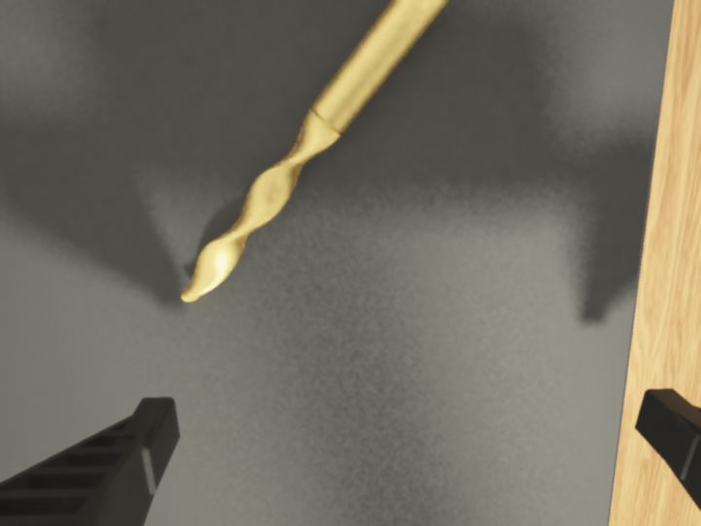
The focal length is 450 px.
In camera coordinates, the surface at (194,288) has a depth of 11.1 centimetres.
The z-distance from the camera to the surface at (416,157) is 10.7 centimetres.
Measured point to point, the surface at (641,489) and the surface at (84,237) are 164.8 centimetres apart.
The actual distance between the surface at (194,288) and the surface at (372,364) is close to 5.4 centimetres.
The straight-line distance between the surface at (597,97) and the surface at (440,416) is 9.5 centimetres.
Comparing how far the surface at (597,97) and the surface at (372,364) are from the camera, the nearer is the surface at (597,97).
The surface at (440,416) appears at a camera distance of 13.6 centimetres.
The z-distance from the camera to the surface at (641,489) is 130.6 centimetres.
